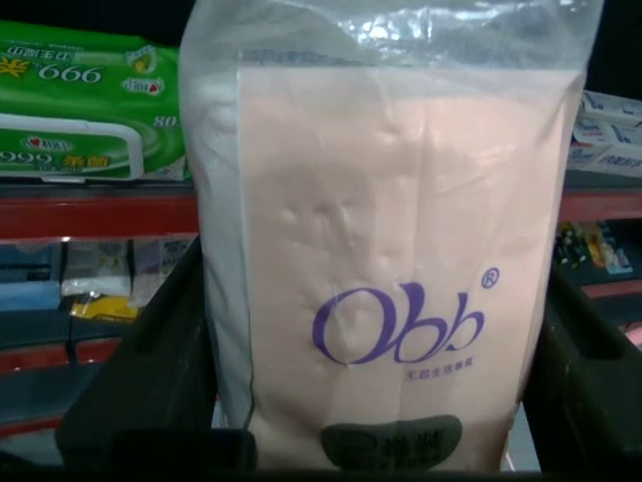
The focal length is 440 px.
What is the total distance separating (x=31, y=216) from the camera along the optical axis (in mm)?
345

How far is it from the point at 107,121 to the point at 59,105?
2.8 centimetres

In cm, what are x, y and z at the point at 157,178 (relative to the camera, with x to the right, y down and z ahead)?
(-13.6, -5.1, 36.6)

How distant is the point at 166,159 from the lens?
34.0cm

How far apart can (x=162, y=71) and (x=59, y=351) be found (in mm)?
545

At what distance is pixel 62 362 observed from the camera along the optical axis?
0.674 metres

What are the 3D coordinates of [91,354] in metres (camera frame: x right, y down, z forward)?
(-0.356, 0.176, 0.684)

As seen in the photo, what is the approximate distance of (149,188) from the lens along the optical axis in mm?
366

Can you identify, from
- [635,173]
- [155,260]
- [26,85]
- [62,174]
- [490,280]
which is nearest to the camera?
[490,280]

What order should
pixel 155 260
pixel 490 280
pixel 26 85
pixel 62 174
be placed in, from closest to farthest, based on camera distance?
pixel 490 280 → pixel 26 85 → pixel 62 174 → pixel 155 260

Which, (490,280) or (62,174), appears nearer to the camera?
(490,280)

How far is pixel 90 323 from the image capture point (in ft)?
2.250

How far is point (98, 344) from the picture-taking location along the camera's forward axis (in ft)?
2.240

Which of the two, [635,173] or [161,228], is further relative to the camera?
[635,173]

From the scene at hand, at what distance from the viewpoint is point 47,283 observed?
65.0 cm

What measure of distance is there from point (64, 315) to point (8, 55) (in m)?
0.502

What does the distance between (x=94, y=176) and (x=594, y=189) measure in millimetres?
551

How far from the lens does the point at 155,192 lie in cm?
36.7

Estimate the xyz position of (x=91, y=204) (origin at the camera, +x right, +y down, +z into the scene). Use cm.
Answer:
(-18.3, -2.9, 35.3)

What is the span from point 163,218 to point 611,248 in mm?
1097

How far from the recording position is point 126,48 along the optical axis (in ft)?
1.003

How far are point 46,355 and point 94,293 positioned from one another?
111 millimetres

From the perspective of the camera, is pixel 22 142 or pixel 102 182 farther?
pixel 102 182
